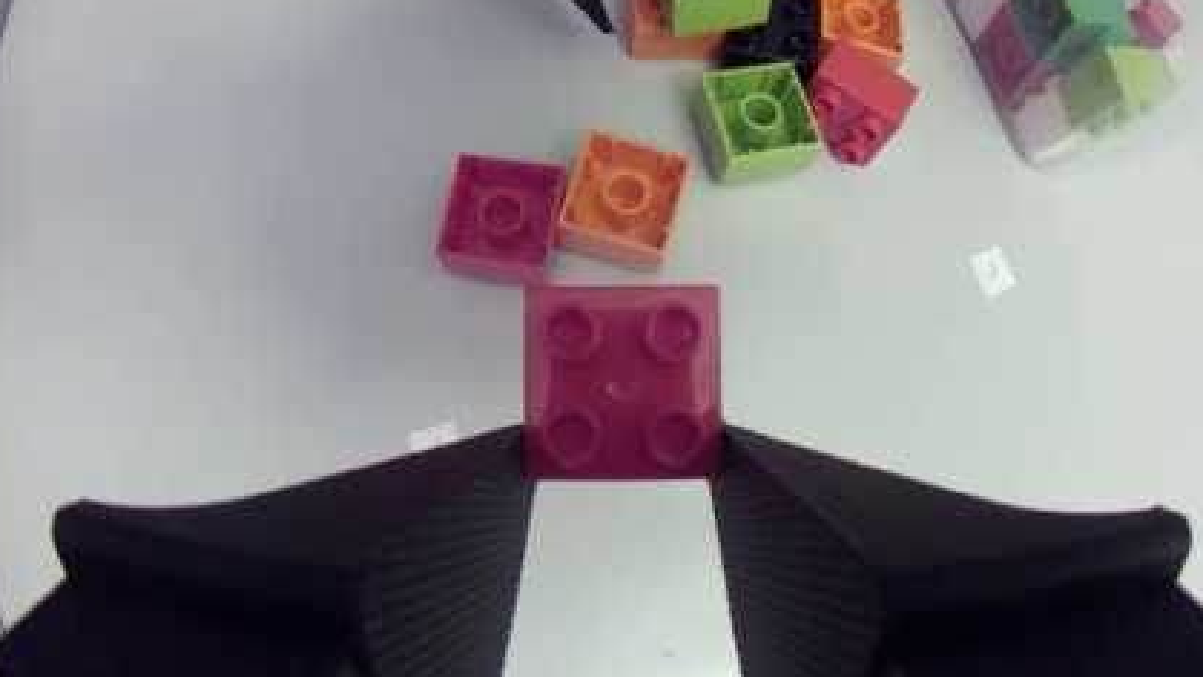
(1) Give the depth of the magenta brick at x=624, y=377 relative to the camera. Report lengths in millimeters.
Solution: 98
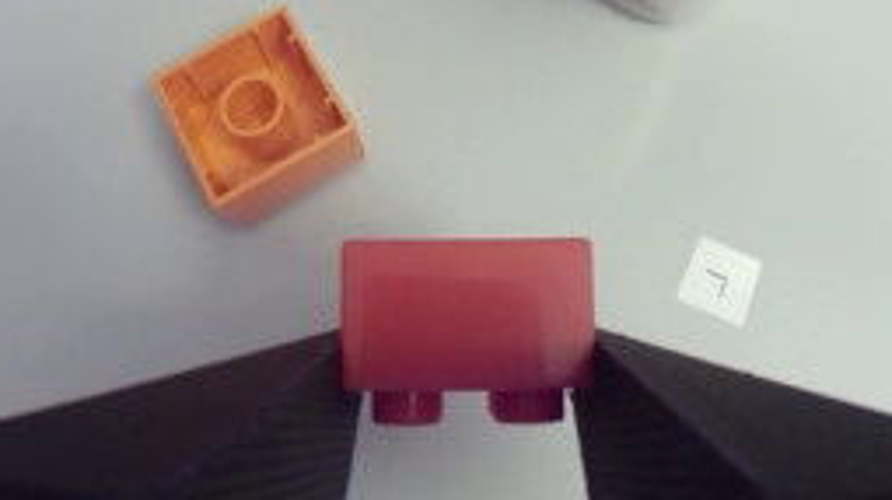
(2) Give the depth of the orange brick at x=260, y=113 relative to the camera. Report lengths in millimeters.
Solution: 158
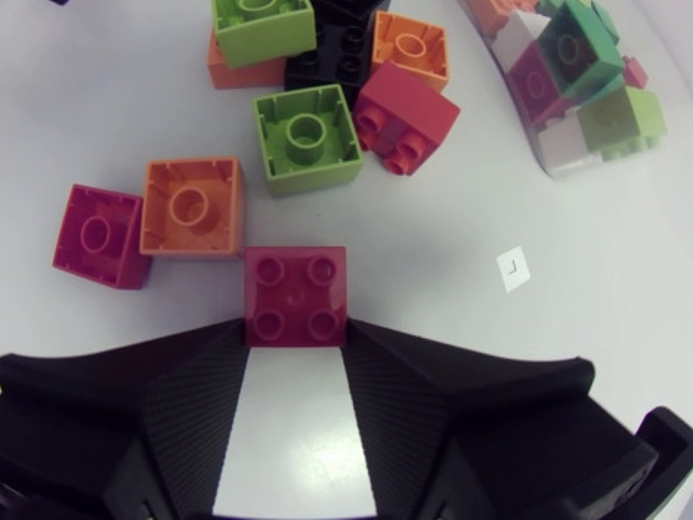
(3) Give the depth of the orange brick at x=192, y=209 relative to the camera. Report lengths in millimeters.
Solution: 111
